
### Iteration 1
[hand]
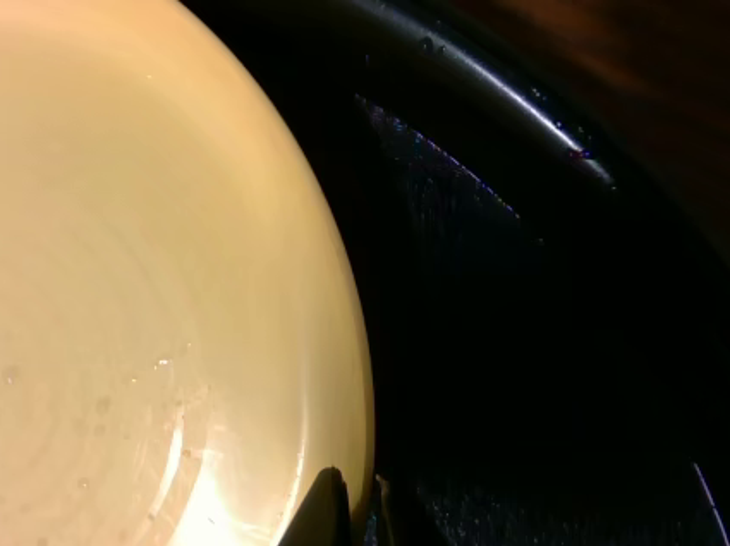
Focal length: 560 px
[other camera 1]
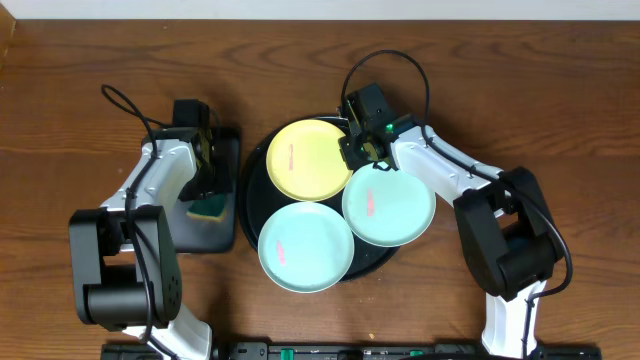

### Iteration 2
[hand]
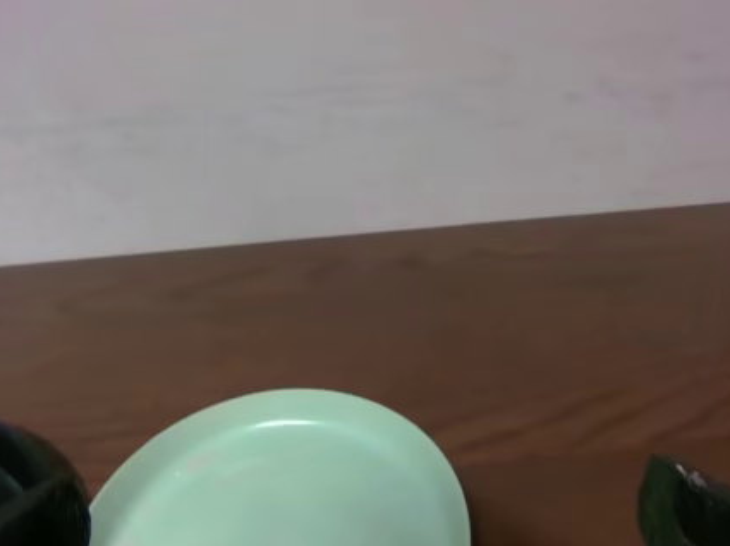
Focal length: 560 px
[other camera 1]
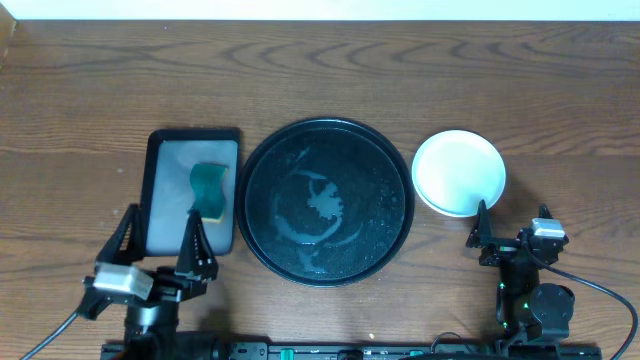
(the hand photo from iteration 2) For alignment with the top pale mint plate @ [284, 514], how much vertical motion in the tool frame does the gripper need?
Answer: Target offset 15.2 centimeters down.
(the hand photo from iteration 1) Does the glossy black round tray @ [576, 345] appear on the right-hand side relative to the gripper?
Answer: Yep
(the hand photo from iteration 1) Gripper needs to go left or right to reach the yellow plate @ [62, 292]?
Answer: The answer is left.
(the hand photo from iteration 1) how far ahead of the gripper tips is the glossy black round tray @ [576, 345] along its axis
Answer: 2.3 centimeters from the fingertips.
